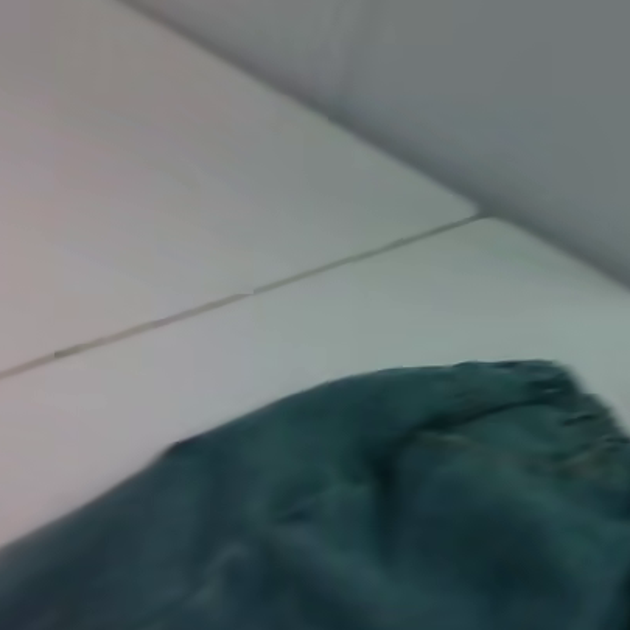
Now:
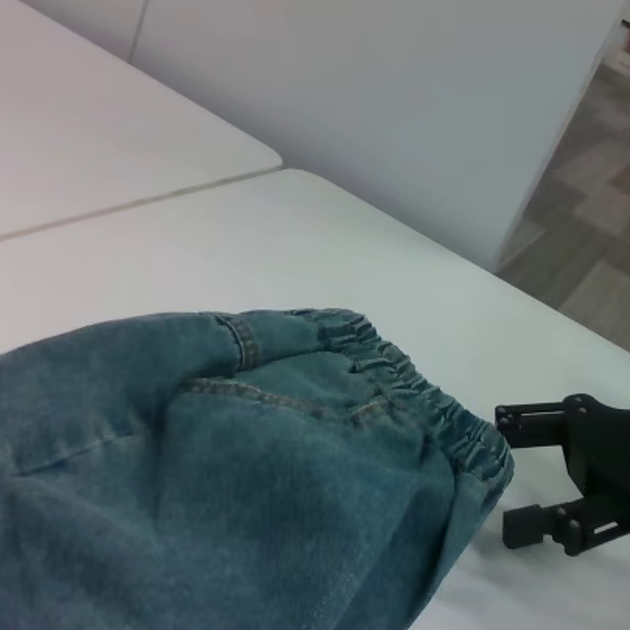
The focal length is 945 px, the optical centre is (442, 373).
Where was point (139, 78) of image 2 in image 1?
[341, 134]
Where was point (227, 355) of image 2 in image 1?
[446, 409]
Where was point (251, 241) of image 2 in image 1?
[451, 290]
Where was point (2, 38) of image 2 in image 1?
[221, 102]
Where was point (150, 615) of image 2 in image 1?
out of view
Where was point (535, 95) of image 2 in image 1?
out of view
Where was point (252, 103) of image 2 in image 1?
[445, 153]
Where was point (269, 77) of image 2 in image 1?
[462, 128]
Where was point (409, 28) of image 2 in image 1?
[602, 76]
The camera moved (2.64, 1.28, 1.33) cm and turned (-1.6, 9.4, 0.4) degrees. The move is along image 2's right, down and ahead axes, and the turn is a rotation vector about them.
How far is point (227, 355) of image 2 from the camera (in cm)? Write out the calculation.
Same point in image 1: (446, 409)
Lens distortion: small
Without the rotation = (446, 409) rotated by (1.6, -9.4, -0.4) degrees = (290, 383)
Shift in x = 290 − 227 = 63 px
Pixels from centre = 290 − 442 = -152 px
Depth = (focal length × move right − pixels from centre × move ahead) / shift = (945 × 2.64 − (-152) × 1.33) / 63 = (2494.8 − (-202.16)) / 63 = 2696.96 / 63 = 42.8 cm
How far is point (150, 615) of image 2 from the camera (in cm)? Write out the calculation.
Same point in image 1: out of view, so can't triangulate
Estimated depth ≈ 32.7 cm
